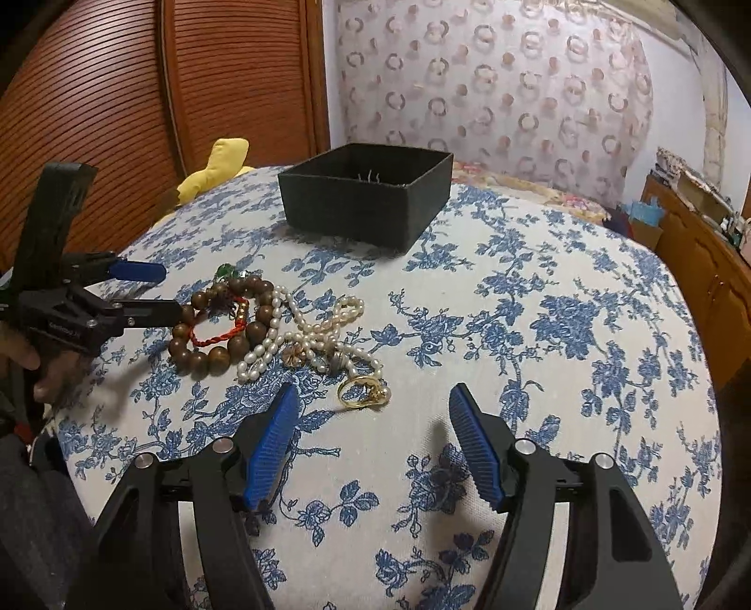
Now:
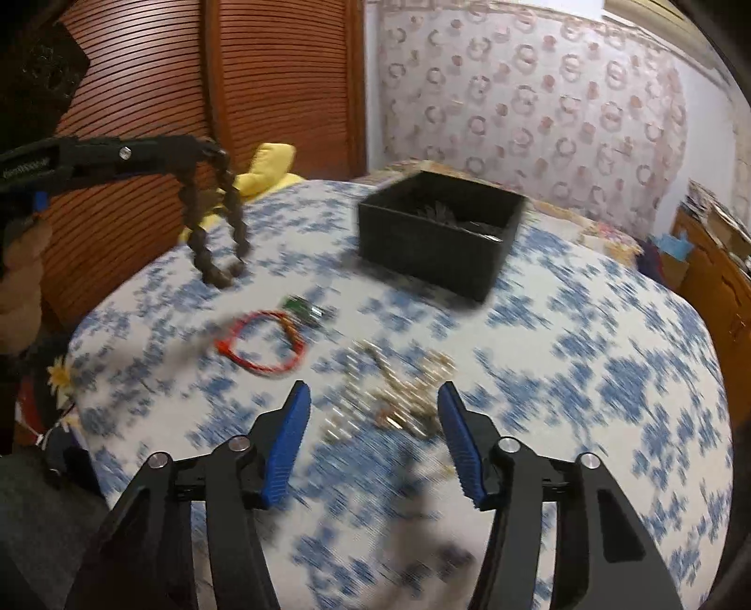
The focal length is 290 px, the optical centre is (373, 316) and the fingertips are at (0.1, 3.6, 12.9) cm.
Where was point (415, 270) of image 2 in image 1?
[337, 229]
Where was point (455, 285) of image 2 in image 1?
[374, 238]
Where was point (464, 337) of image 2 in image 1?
[378, 282]
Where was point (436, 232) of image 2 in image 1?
[351, 190]
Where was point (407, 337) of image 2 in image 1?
[323, 287]
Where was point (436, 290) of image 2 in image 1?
[358, 245]
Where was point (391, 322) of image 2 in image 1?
[309, 276]
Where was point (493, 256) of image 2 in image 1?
[407, 204]
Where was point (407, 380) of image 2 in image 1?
[315, 323]
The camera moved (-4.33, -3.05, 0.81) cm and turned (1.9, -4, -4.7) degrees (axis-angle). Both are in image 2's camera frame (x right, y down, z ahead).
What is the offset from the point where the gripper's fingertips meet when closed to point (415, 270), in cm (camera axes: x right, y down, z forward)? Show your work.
Same point in image 1: (337, 229)
Lens distortion: small
Corrected for the turn = (337, 229) rotated by (-1.9, 4, 4.7) degrees = (364, 238)
Disparity in x = 364 − 415 = -51 px
Pixels from centre = 364 − 373 = -9 px
Depth = (focal length × move right − pixels from centre × move ahead) ÷ disparity = (290 × (-4.33) − (-9) × 0.81) ÷ (-51) = (-1255.7 − (-7.29)) ÷ (-51) = -1248.41 ÷ (-51) = 24.5 cm
Right of the camera = (x − centre x) × depth ÷ focal length = (415 − 373) × 24.5 ÷ 290 = 3.5 cm
Down from the camera = (y − centre y) × depth ÷ focal length = (270 − 316) × 24.5 ÷ 290 = -3.9 cm
Offset = (right, down, depth) − fingertips = (3.5, -3.9, 24.5) − (0.1, 3.6, 12.9) = (3.4, -7.5, 11.6) cm
Between the fingers? no
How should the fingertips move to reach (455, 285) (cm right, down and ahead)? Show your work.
Same point in image 1: (374, 238)
Lens distortion: small
Corrected for the turn = (374, 238) rotated by (-1.9, 4, 4.7) degrees = (400, 249)
Disparity in x = 400 − 455 = -55 px
Pixels from centre = 400 − 373 = 27 px
Depth = (focal length × move right − pixels from centre × move ahead) ÷ disparity = (290 × (-4.33) − 27 × 0.81) ÷ (-55) = (-1255.7 − 21.87) ÷ (-55) = -1277.57 ÷ (-55) = 23.2 cm
Right of the camera = (x − centre x) × depth ÷ focal length = (455 − 373) × 23.2 ÷ 290 = 6.6 cm
Down from the camera = (y − centre y) × depth ÷ focal length = (285 − 316) × 23.2 ÷ 290 = -2.5 cm
Offset = (right, down, depth) − fingertips = (6.6, -2.5, 23.2) − (0.1, 3.6, 12.9) = (6.5, -6.1, 10.3) cm
Between the fingers? no
